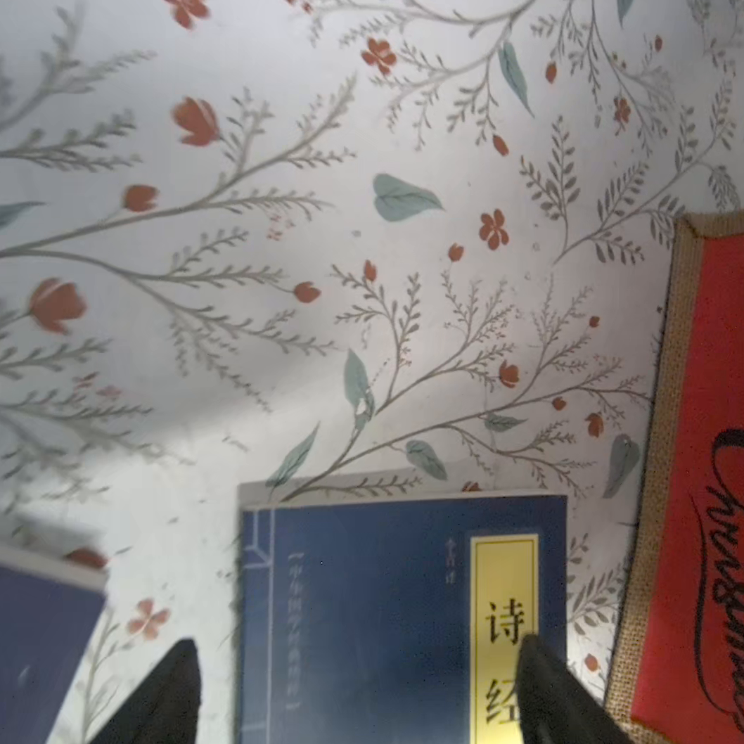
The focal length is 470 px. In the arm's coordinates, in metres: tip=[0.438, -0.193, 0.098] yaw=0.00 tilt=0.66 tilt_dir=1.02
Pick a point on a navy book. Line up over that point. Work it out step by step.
Navy book: at (394, 595)
Spot straight below the gripper: (276, 567)
Gap right in the image ≈ 0.044 m
Gap up in the image ≈ -0.013 m
Image right, in the arm's axes = (cos(yaw), sin(yaw)) = (cos(0.00), sin(0.00)) = (1.000, 0.000)
Image up, in the arm's axes = (-sin(yaw), cos(yaw)) = (0.000, 1.000)
Move = gap right × image right + gap up × image up = 0.044 × (1.000, 0.000) + (-0.013) × (0.000, 1.000) = (0.044, -0.013) m
New position = tip + move = (0.438, -0.193) + (0.044, -0.013) = (0.482, -0.206) m
Distance to move = √(0.044² + (-0.013)²) = 0.046 m
Lined up to begin with (within 0.02 m)? 0.046 ≥ 0.02, so no
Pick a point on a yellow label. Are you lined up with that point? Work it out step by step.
Yellow label: at (503, 607)
Spot straight below the gripper: (276, 567)
Gap right in the image ≈ 0.092 m
Gap up in the image ≈ -0.023 m
Image right, in the arm's axes = (cos(yaw), sin(yaw)) = (cos(0.00), sin(0.00)) = (1.000, 0.000)
Image up, in the arm's axes = (-sin(yaw), cos(yaw)) = (0.000, 1.000)
Move = gap right × image right + gap up × image up = 0.092 × (1.000, 0.000) + (-0.023) × (0.000, 1.000) = (0.092, -0.023) m
New position = tip + move = (0.438, -0.193) + (0.092, -0.023) = (0.530, -0.216) m
Distance to move = √(0.092² + (-0.023)²) = 0.095 m
Lined up (within 0.02 m)? 0.095 ≥ 0.02, so no
